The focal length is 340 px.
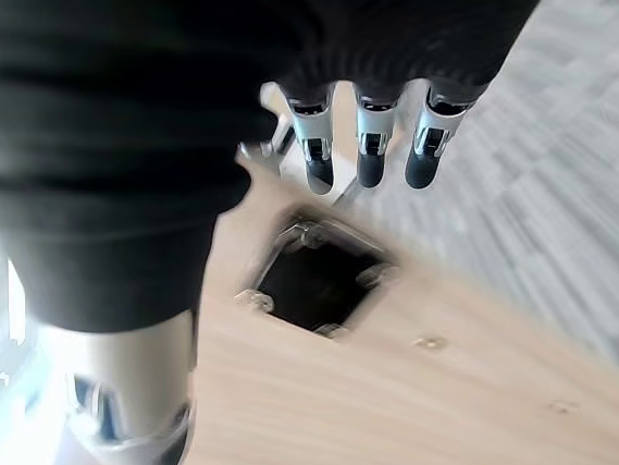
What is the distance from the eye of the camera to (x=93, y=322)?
0.199ft

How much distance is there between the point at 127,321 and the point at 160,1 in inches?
2.02

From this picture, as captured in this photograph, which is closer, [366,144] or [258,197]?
[258,197]

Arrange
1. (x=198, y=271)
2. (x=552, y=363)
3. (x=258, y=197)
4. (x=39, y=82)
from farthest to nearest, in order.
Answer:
(x=552, y=363)
(x=258, y=197)
(x=198, y=271)
(x=39, y=82)

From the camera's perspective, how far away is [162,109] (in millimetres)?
46

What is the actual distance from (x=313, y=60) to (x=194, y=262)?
47mm

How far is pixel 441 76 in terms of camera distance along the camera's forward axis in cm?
8.9

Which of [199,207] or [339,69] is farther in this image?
[339,69]

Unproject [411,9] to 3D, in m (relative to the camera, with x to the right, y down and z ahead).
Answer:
(0.019, -0.040, 0.065)

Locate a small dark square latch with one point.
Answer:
(311, 286)

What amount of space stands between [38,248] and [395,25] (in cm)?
7.3

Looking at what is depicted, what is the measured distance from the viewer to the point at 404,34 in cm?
7.0

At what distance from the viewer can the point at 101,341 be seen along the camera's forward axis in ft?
0.21

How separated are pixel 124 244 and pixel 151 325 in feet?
0.07

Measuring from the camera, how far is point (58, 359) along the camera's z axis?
6.5 cm

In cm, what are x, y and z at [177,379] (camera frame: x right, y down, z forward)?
(-3.1, 3.5, 7.8)

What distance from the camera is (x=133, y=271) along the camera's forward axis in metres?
0.06

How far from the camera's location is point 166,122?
0.05m
